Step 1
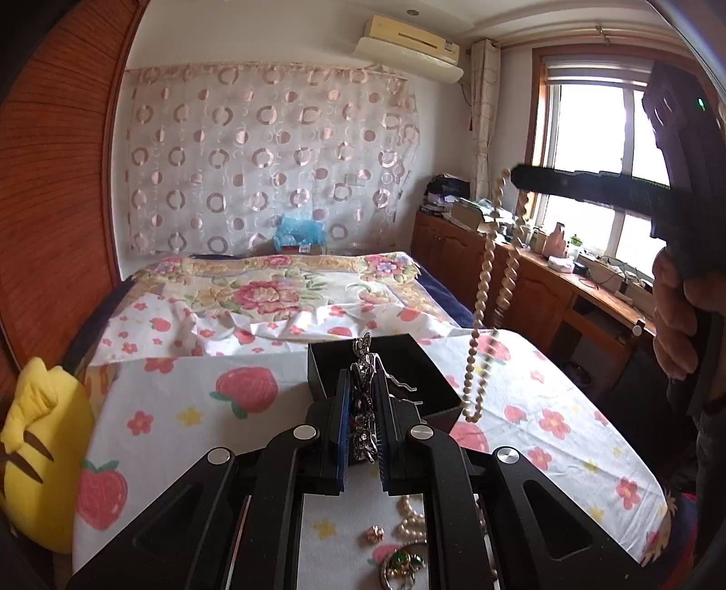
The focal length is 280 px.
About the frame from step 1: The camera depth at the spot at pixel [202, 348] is 645 millimetres.
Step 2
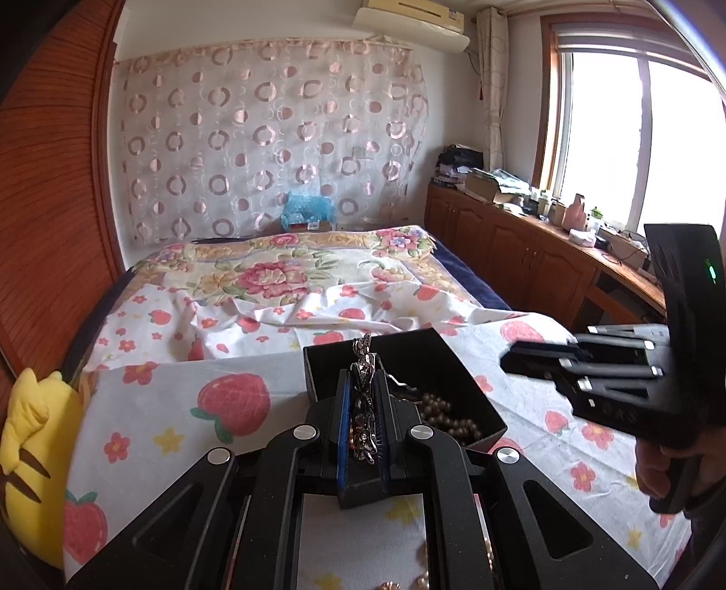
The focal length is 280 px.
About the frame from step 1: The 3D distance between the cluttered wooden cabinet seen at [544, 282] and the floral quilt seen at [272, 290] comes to 1326 millimetres.
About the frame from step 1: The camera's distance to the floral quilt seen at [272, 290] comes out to 1119 millimetres.
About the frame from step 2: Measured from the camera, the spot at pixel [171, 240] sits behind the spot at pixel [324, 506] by 1494 millimetres.
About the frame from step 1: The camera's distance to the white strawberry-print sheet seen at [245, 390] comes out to 297 millimetres.
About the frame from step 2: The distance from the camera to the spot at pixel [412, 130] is 1777 millimetres.
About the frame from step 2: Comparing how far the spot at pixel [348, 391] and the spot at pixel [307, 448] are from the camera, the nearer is the spot at pixel [307, 448].
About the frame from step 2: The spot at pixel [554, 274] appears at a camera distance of 1163 millimetres.
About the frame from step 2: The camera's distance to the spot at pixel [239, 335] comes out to 698 millimetres.
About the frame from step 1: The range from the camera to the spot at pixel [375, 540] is 168 millimetres.
